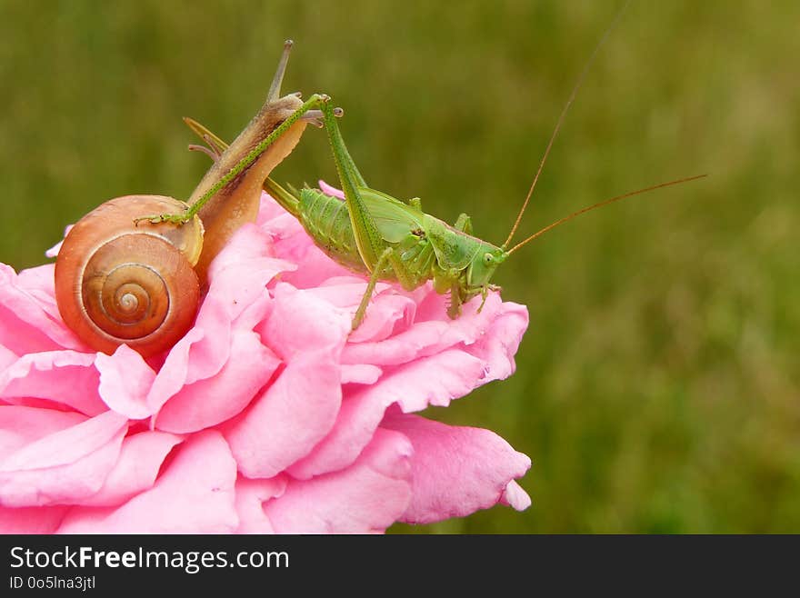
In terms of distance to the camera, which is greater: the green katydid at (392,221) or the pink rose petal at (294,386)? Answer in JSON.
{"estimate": "green katydid"}
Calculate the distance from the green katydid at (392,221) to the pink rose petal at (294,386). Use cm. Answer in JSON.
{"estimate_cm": 4.4}
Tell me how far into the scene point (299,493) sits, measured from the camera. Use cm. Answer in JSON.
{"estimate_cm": 18.3}
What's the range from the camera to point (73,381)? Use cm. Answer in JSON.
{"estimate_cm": 19.2}
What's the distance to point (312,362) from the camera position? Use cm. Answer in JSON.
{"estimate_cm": 18.1}
